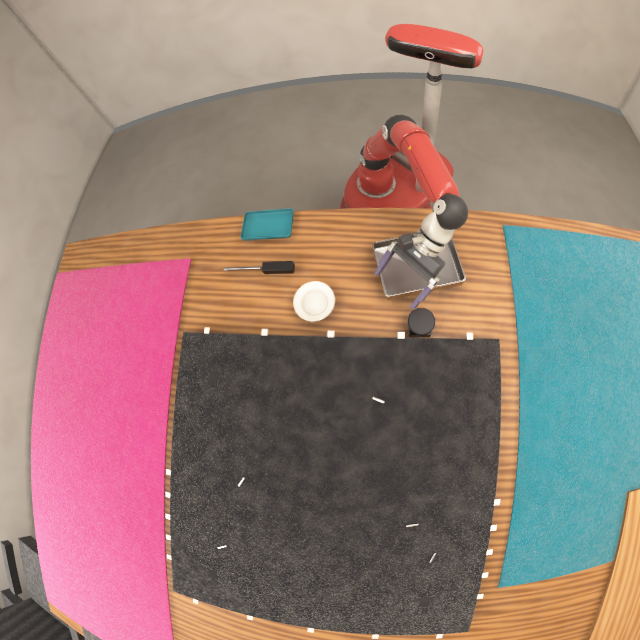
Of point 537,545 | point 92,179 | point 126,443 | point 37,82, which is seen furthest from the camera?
point 92,179

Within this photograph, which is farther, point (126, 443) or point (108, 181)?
point (108, 181)

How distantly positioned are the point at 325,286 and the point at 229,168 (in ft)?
5.312

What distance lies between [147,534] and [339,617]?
61.8 cm

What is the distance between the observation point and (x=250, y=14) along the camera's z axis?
158.1cm

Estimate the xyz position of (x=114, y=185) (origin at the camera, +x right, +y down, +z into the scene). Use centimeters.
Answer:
(-174.7, -114.4, 225.4)

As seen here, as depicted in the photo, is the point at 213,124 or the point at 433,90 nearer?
the point at 433,90

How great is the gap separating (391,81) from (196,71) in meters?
1.602

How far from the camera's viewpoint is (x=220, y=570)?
0.675m

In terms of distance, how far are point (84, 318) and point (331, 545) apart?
1.124 m

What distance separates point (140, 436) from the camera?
858 mm

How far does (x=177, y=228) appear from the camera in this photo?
3.419 feet

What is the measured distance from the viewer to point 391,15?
1.549 m

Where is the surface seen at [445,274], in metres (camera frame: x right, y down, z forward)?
(0.337, -0.122, 0.834)

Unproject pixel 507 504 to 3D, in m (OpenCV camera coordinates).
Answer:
(0.477, 0.469, 0.649)

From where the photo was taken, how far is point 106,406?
906 millimetres

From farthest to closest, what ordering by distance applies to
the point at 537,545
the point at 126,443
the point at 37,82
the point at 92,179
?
the point at 92,179
the point at 37,82
the point at 126,443
the point at 537,545

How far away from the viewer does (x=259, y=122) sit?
2106 mm

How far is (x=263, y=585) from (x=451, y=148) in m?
2.313

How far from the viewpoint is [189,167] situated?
6.902 ft

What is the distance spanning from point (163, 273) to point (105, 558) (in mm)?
1045

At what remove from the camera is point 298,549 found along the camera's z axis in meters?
0.667

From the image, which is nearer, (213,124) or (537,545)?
(537,545)
